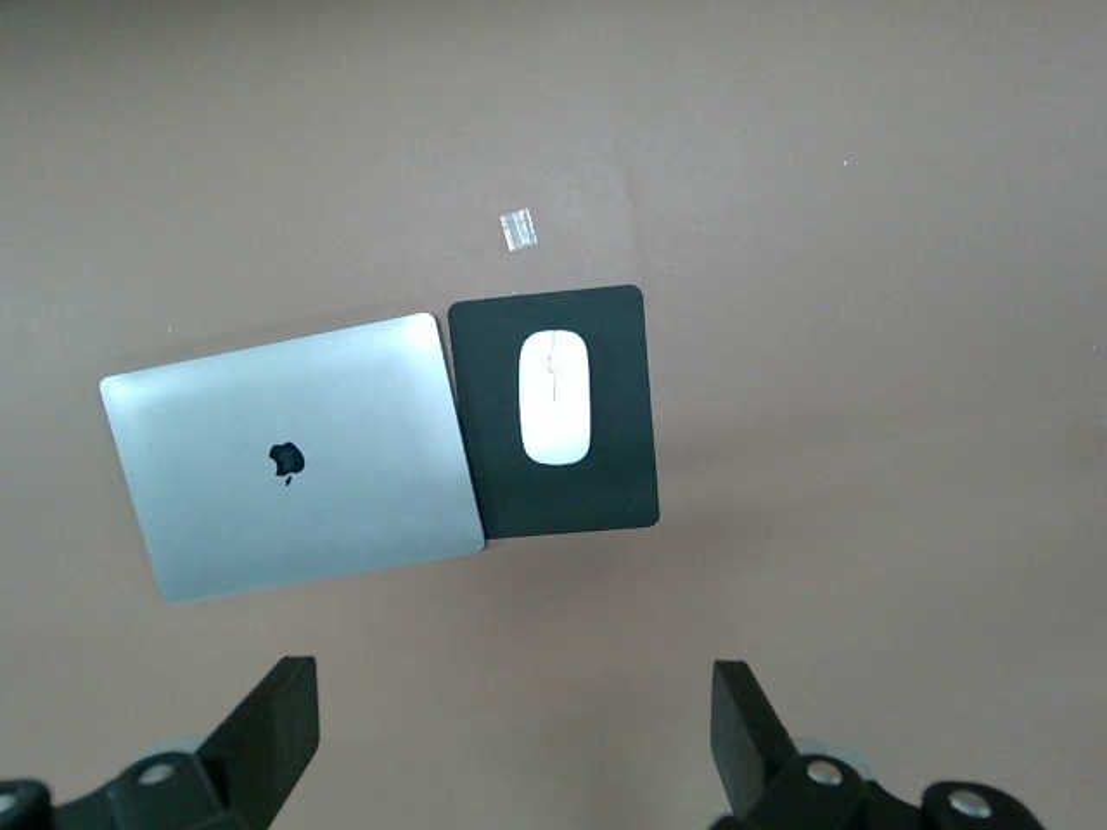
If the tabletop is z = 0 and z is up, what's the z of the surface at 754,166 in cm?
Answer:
0 cm.
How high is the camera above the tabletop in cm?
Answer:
56 cm.
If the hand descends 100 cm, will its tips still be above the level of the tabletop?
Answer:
No.
